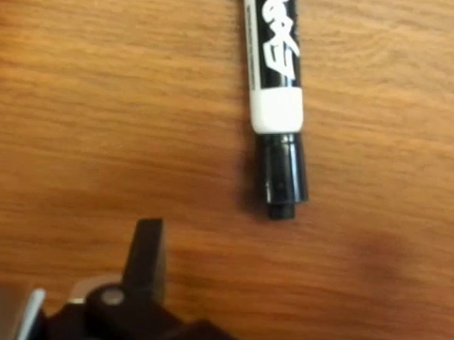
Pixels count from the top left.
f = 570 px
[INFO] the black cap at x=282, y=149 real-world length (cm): 3
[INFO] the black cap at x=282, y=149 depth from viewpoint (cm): 19
